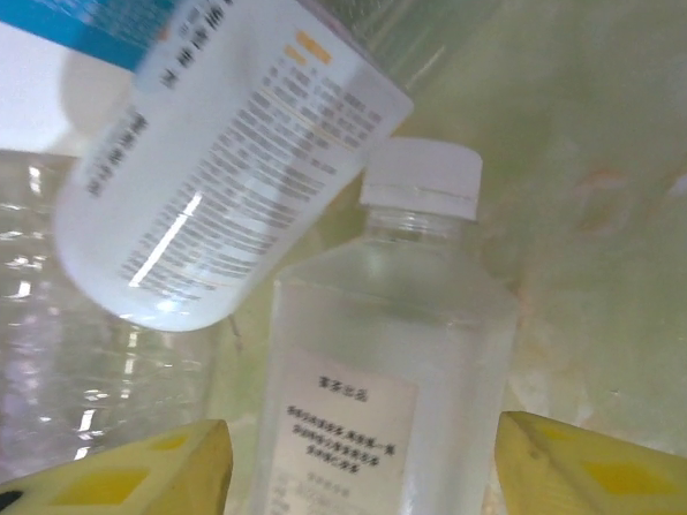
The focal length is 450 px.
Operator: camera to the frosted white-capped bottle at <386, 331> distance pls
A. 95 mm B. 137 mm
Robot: A
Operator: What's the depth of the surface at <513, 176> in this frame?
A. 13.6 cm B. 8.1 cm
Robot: A
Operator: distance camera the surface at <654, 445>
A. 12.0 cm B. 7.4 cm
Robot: A
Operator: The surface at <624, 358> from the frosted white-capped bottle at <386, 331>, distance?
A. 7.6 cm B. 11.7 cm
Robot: A
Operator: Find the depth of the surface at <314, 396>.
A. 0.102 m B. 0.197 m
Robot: A
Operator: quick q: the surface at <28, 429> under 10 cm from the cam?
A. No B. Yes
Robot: A
